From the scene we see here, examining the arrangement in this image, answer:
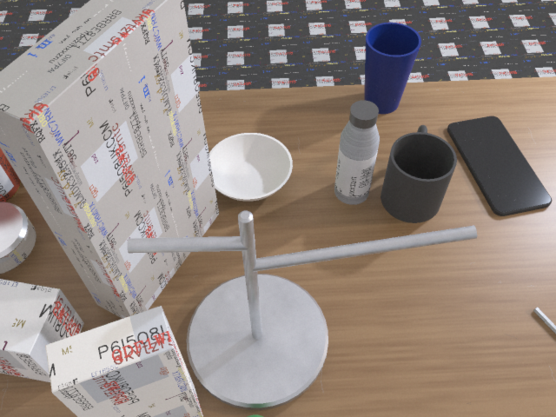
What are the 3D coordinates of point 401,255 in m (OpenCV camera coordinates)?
(0.144, 0.055, 0.640)

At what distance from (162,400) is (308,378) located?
155 mm

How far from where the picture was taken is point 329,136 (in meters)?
0.753

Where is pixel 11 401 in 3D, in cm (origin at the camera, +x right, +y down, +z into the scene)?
(-26.4, 19.2, 54.6)

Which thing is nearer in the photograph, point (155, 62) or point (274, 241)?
point (155, 62)

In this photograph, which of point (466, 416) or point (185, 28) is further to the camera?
point (466, 416)

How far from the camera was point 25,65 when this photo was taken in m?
0.377

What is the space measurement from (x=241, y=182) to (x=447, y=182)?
25.2 centimetres

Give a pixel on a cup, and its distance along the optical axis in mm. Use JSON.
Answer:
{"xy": [389, 68], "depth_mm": 701}

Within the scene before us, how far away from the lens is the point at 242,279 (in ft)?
1.996

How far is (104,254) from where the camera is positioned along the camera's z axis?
0.482m

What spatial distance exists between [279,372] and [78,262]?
222 mm

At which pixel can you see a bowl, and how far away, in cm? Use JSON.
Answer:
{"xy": [250, 166], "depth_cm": 71.8}

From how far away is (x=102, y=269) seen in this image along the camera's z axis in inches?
19.61

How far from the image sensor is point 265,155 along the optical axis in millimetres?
721

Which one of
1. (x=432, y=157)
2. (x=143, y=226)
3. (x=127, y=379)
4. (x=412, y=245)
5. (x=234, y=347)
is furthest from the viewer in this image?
(x=432, y=157)

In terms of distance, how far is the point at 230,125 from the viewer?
0.768 metres

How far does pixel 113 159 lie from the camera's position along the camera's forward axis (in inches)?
17.28

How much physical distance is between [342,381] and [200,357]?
0.146 m
